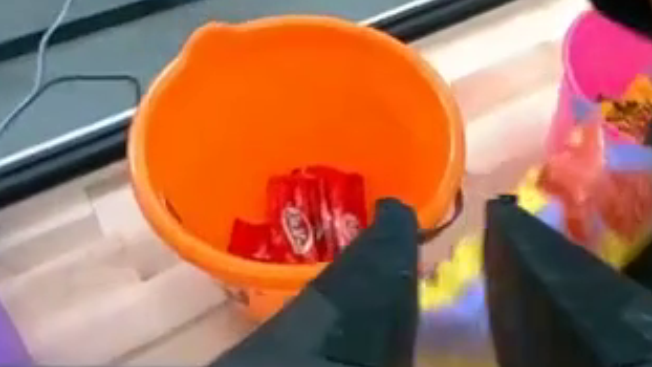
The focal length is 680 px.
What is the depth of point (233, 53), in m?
0.387
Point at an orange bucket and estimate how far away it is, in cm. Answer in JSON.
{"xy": [288, 93], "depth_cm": 41.8}
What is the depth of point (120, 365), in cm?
39.2
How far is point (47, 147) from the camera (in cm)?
47.0
